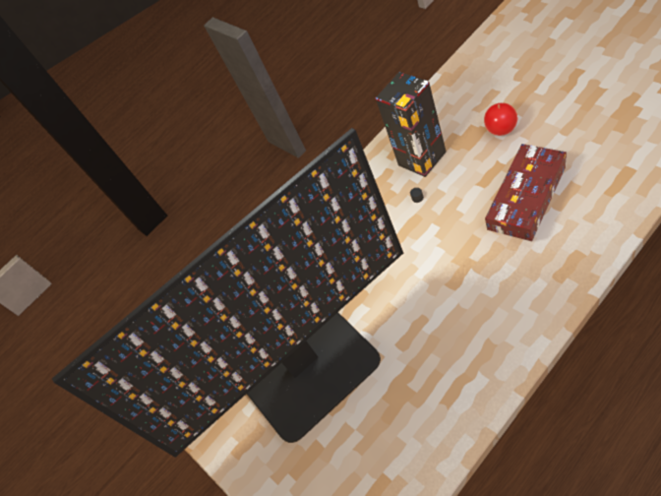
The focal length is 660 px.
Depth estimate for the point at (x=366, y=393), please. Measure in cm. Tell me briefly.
Its depth is about 112.1 cm.
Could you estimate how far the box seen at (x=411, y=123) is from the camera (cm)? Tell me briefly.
Its depth is about 122.2 cm.
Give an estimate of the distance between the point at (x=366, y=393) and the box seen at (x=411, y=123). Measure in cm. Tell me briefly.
The distance is about 49.3 cm.
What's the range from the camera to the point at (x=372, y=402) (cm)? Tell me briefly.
110.9 cm or so.
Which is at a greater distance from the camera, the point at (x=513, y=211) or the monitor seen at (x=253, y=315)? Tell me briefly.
The point at (x=513, y=211), by depth.
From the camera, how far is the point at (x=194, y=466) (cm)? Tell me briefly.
213.6 cm.
